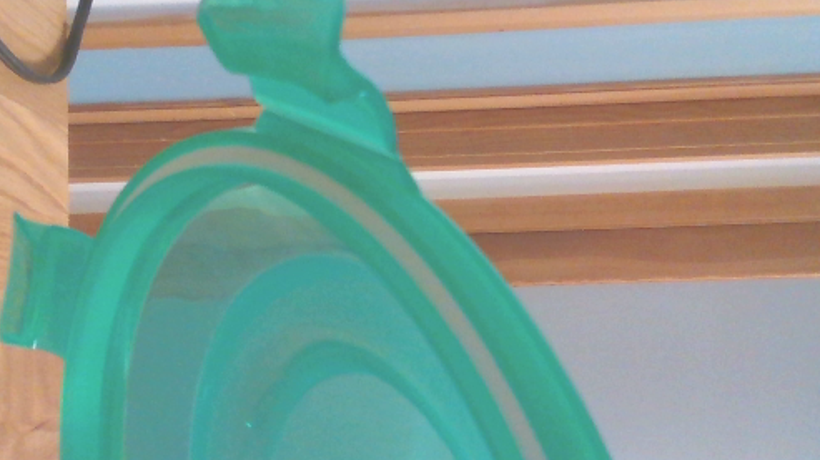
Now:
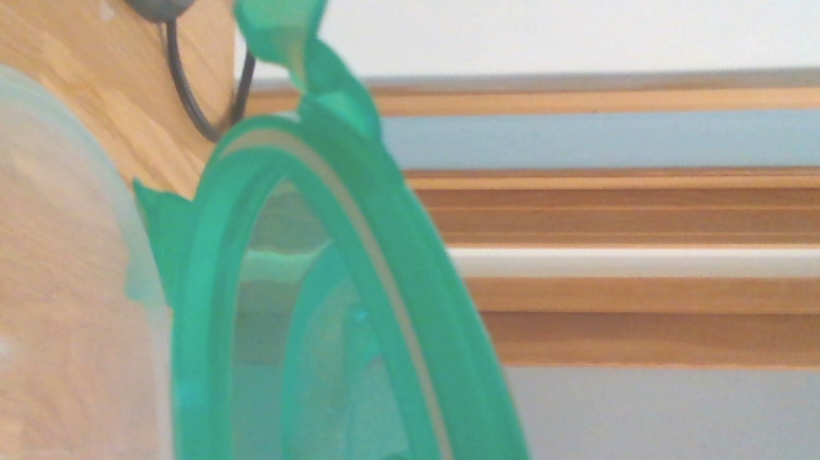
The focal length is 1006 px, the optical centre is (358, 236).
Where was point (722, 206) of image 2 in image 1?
[654, 119]
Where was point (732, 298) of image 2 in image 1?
[666, 211]
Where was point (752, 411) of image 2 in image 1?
[686, 323]
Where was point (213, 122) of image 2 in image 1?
[35, 59]
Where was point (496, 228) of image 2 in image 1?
[427, 149]
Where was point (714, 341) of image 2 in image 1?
[648, 255]
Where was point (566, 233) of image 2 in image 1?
[497, 152]
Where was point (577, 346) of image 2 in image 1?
[513, 265]
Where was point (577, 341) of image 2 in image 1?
[513, 260]
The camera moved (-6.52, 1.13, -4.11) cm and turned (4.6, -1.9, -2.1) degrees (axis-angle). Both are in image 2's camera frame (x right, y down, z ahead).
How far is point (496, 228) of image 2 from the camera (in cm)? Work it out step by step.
In image 1: (427, 149)
Lens distortion: small
With the camera's turn undone = (427, 149) rotated by (-4.6, 1.9, 2.1) degrees = (462, 233)
Shift in x = 462 - 496 = -34 px
Pixels from centre = 462 - 358 = 104 px
Depth = (focal length * move right - pixels from centre * move ahead) / shift = (1006 * (-6.52) - 104 * (-4.11)) / (-34) = (-6559.12 - (-427.44)) / (-34) = -6131.68 / (-34) = 180.3 cm
